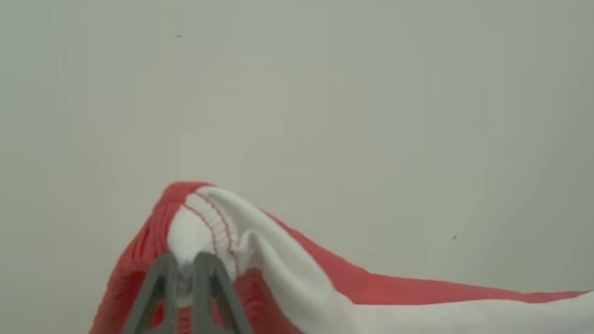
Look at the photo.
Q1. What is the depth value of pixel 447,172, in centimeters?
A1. roughly 53.7 centimeters

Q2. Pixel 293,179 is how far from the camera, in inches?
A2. roughly 16.5 inches

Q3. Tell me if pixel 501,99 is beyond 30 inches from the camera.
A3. no

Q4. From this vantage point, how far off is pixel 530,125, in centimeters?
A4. roughly 57.3 centimeters

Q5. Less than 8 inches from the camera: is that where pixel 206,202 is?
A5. yes

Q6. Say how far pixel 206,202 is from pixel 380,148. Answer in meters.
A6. roughly 0.362 meters

